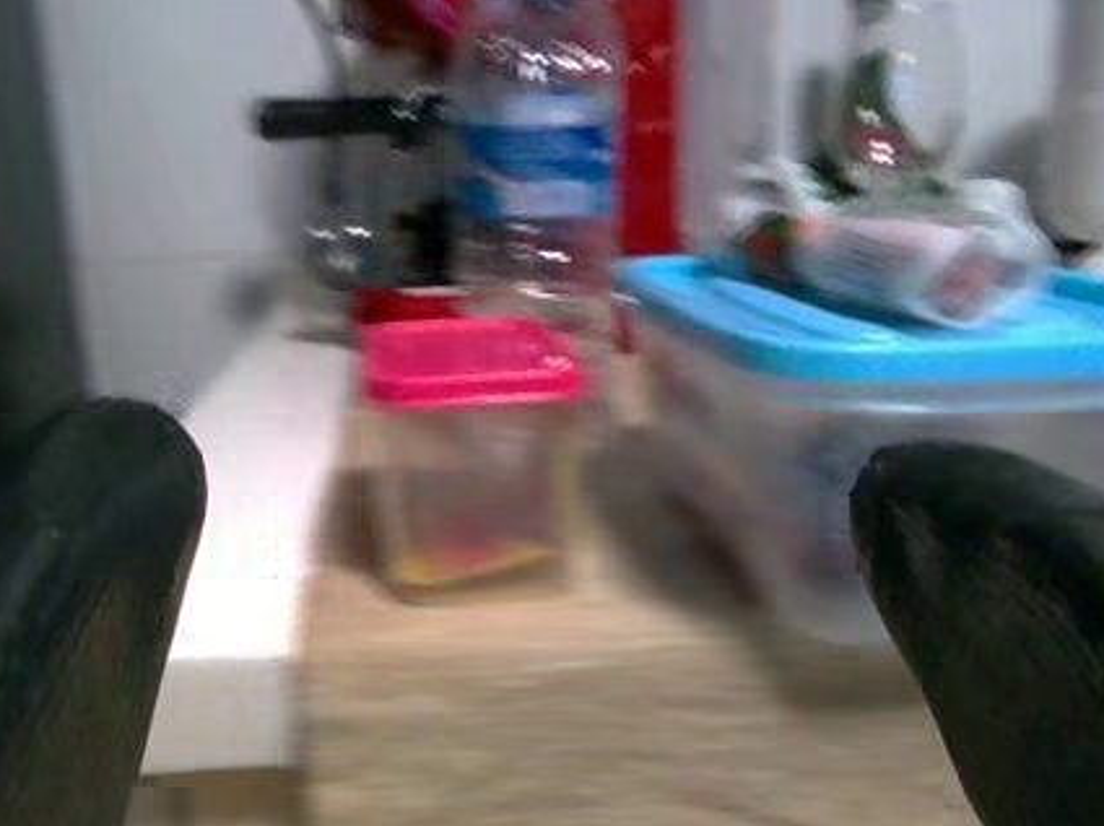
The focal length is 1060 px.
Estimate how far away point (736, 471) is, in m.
0.25
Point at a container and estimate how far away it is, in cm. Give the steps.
Position in the image: (476, 398)
Endpoints: (376, 461), (576, 450)
Apparent span = √((576 - 376)² + (461 - 450)²) = 200 px
Actual span ≈ 5.2 cm
Depth = focal length · actual span / apparent span = 1060 · 5.2 / 200 = 27.6 cm
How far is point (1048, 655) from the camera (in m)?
0.07
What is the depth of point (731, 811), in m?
0.25
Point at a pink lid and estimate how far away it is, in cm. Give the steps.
Position in the image: (424, 364)
Endpoints: (364, 368), (576, 356)
Apparent span = √((576 - 364)² + (368 - 356)²) = 212 px
Actual span ≈ 5.7 cm
Depth = focal length · actual span / apparent span = 1060 · 5.7 / 212 = 28.5 cm
